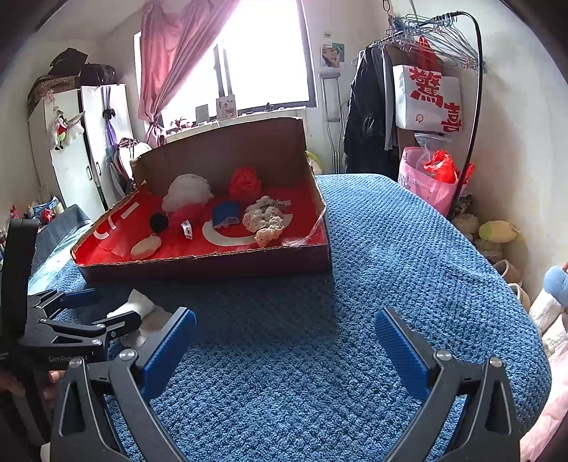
Operator: Which of the spot at (176, 269) and the spot at (257, 382) is at the greater distance from the camera? Answer in a sentence.
Robot: Between the spot at (176, 269) and the spot at (257, 382), the more distant from the lens is the spot at (176, 269).
Operator: Need depth of the spot at (262, 328) from the camera. Answer in a sentence.
Robot: The range from the camera to the spot at (262, 328) is 0.166m.
Operator: Now determine: the spot at (348, 181) or the spot at (471, 231), which is farther from the camera? Answer in a sentence.
Robot: Seen from the camera, of the spot at (348, 181) and the spot at (471, 231) the further one is the spot at (471, 231).
Operator: In this photo, does the spot at (146, 94) lie less than 3m from the point the shot was taken from?
Robot: yes
Operator: Say whether the spot at (248, 232) is located less than 0.43m from the camera that shot this.
Robot: yes
Operator: distance from the spot at (262, 328) to the spot at (248, 232)? Answer in a sentence.
Robot: The distance of the spot at (262, 328) from the spot at (248, 232) is about 0.155m.
